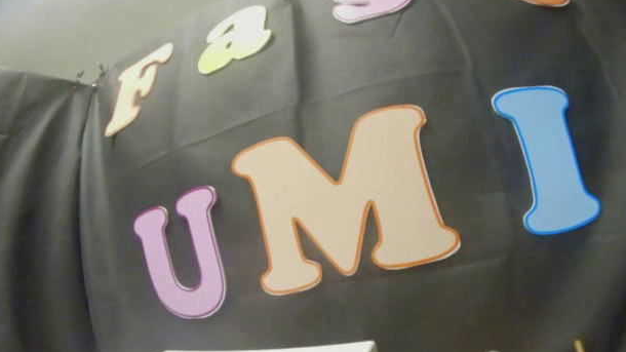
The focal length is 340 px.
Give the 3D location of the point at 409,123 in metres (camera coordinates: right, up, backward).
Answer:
(0.168, 0.112, -0.572)

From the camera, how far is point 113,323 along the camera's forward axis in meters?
0.77

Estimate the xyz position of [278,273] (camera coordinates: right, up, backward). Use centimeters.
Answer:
(-6.8, -20.1, -58.8)

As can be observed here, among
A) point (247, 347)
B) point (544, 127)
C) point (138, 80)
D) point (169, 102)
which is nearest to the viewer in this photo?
point (544, 127)

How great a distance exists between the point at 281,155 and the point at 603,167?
2.001 feet

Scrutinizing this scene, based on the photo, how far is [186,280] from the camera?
2.229 ft

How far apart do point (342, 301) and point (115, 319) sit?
0.72 m

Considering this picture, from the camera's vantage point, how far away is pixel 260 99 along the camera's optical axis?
0.71 m

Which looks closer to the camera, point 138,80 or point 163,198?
point 163,198

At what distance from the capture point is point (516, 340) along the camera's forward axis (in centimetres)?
41.3

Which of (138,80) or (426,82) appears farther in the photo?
(138,80)

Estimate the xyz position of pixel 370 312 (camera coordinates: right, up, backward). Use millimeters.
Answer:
(95, -263, -513)

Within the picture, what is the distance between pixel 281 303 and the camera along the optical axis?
0.57 metres

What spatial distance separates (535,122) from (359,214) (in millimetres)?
375

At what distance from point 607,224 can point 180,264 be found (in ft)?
2.89

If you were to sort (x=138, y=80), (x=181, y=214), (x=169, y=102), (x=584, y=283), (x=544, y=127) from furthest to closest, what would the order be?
1. (x=138, y=80)
2. (x=169, y=102)
3. (x=181, y=214)
4. (x=544, y=127)
5. (x=584, y=283)

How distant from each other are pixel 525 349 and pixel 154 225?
868 mm

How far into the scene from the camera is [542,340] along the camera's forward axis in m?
0.40

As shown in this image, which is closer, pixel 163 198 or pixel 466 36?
pixel 466 36

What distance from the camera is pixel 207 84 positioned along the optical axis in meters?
0.80

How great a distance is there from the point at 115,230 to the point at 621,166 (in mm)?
1218

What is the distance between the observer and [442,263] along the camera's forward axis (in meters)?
0.49

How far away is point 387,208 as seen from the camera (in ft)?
1.79
